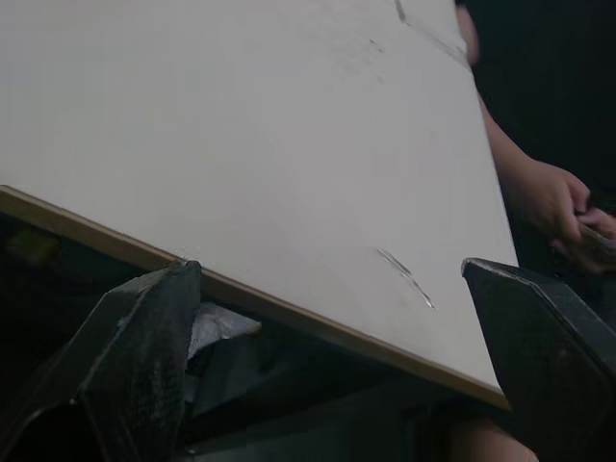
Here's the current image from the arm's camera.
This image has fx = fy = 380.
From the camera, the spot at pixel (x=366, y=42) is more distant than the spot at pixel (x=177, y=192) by 19 cm.
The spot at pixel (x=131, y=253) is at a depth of 13 cm.
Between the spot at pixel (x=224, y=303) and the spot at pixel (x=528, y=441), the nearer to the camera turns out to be the spot at pixel (x=528, y=441).
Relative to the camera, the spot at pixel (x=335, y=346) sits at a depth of 16 cm.
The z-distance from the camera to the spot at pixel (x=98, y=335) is 6 cm.
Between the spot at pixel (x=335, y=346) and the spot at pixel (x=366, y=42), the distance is 29 cm.
